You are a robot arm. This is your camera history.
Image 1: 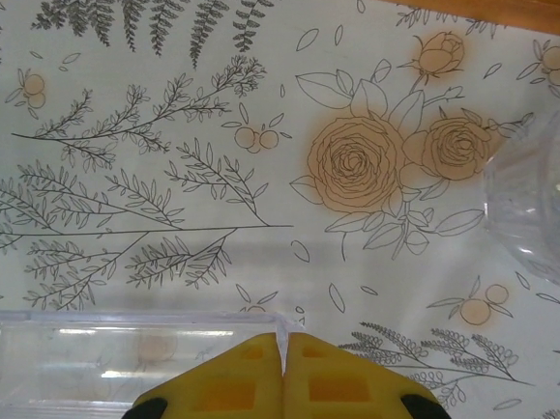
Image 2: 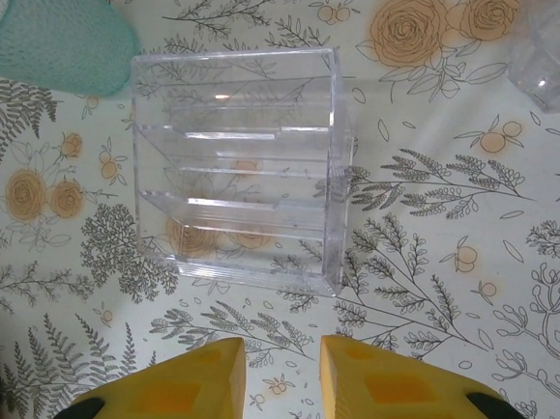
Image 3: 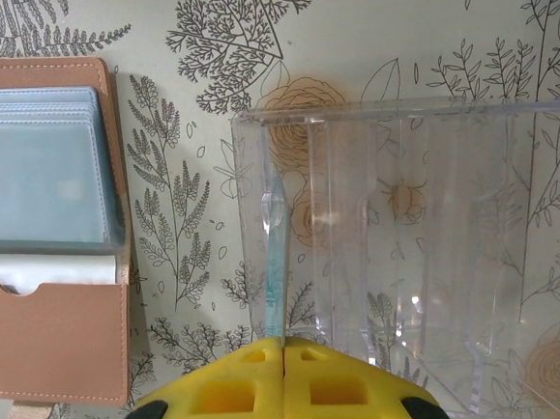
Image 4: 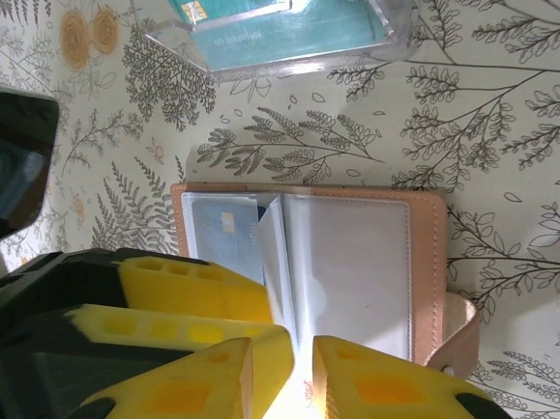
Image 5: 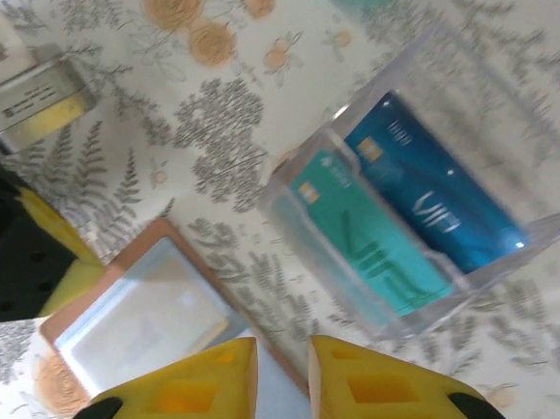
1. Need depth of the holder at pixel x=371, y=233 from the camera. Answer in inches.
7.2
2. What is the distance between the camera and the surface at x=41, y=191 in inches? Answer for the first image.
6.8
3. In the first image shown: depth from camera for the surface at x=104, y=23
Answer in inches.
6.8
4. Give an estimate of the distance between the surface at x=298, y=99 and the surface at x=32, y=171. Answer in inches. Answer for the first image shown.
5.0
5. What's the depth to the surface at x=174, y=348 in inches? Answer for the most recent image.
8.4
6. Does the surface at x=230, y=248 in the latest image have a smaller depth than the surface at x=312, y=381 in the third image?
No.
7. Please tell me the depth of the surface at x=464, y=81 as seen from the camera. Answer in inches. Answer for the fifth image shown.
8.7
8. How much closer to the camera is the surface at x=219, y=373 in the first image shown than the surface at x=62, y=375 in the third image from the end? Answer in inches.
4.2
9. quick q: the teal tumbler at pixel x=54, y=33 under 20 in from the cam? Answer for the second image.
Yes.
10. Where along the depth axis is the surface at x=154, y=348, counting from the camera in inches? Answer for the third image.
7.7
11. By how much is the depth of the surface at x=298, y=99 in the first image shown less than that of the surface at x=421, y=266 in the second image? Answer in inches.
1.6
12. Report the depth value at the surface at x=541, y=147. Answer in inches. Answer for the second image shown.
7.4
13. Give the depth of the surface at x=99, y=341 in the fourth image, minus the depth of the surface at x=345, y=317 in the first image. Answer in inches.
-2.5
